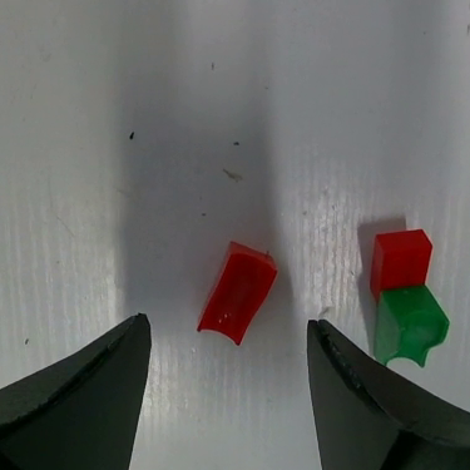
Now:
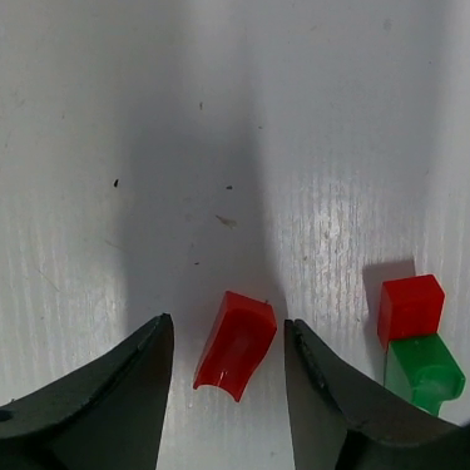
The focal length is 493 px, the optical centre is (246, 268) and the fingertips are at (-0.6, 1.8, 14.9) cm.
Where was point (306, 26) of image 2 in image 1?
out of view
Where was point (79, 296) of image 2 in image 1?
[93, 242]
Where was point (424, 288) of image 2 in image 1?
[413, 242]
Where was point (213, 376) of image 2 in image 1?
[215, 321]
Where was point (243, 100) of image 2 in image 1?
[251, 63]
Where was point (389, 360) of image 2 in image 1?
[380, 308]
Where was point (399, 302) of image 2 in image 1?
[390, 254]
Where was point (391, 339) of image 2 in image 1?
[382, 288]
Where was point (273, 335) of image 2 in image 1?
[273, 279]
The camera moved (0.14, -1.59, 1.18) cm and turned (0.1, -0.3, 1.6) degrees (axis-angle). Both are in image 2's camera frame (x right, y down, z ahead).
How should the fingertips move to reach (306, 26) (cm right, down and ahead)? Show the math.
Match in image 1: out of view, so can't triangulate
Depth ≈ 13.8 cm
Right of the camera = (x - centre x) × depth / focal length = (306 - 246) × 13.8 / 493 = 1.7 cm
Down from the camera = (y - centre y) × depth / focal length = (26 - 268) × 13.8 / 493 = -6.8 cm
From the fingertips = (right, down, depth) - fingertips = (1.7, -6.8, 13.8) - (-0.6, 1.8, 14.9) = (2.3, -8.6, -1.1) cm
Would the fingertips close on that exact spot? no
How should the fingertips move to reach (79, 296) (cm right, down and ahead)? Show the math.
Match in image 1: (93, 242)
Lens distortion: small
Without the rotation = (93, 242) rotated by (-0.1, 0.3, -1.6) degrees = (95, 247)
Parallax in y = 247 - 296 = -49 px
Pixels from centre = 247 - 268 = -21 px
Depth = (focal length × move down - pixels from centre × move ahead) / parallax = (493 × (-1.59) - (-21) × 1.18) / (-49) = (-783.87 - (-24.78)) / (-49) = -759.09 / (-49) = 15.5 cm
Right of the camera = (x - centre x) × depth / focal length = (79 - 246) × 15.5 / 493 = -5.3 cm
Down from the camera = (y - centre y) × depth / focal length = (296 - 268) × 15.5 / 493 = 0.9 cm
From the fingertips = (right, down, depth) - fingertips = (-5.3, 0.9, 15.5) - (-0.6, 1.8, 14.9) = (-4.7, -0.9, 0.6) cm
Would the fingertips close on that exact spot? maybe
